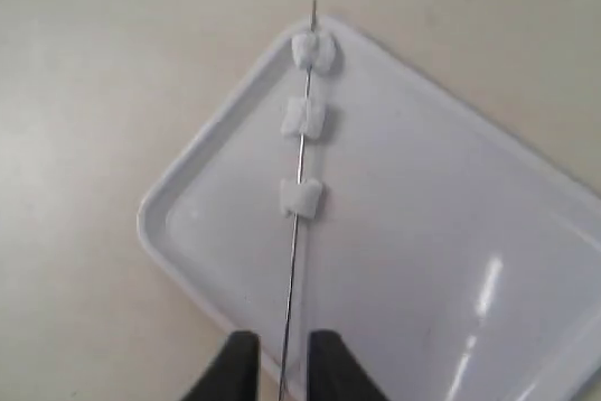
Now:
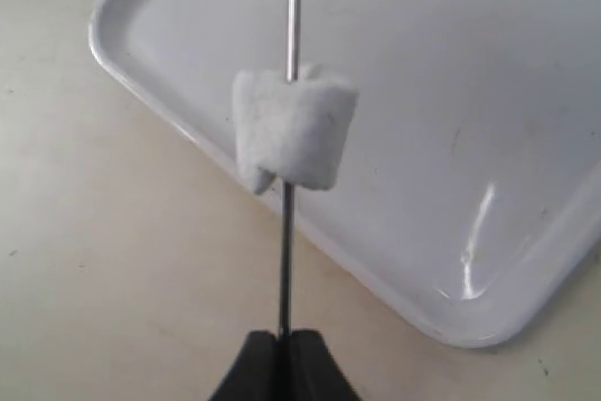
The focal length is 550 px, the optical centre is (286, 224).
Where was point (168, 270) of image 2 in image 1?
out of view
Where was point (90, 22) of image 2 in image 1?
[138, 216]
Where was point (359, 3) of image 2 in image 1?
[352, 212]
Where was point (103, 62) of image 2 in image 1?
[147, 248]
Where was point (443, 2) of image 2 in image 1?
[420, 216]
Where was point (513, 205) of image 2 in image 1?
[473, 394]
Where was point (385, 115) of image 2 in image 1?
[372, 308]
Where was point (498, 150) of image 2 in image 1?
[462, 346]
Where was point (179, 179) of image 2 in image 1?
[208, 348]
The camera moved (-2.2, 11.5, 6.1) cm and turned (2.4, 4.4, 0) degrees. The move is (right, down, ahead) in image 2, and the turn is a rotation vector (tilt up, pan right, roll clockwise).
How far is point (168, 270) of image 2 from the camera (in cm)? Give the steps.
Same point in image 1: out of view, so can't triangulate
Depth ≈ 27.2 cm
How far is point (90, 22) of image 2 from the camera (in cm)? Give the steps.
Same point in image 1: (138, 216)
Lens distortion: small
Without the rotation = (138, 216) rotated by (-2.4, -4.4, 0) degrees = (92, 239)
Shift in y = 239 - 22 = 217 px
Pixels from centre = 239 - 224 = 15 px
Depth = (focal length · move down - pixels from centre · move ahead) / shift = (550 · 11.5 - 15 · 6.1) / 217 = (6325 - 91.5) / 217 = 6233.5 / 217 = 28.7 cm
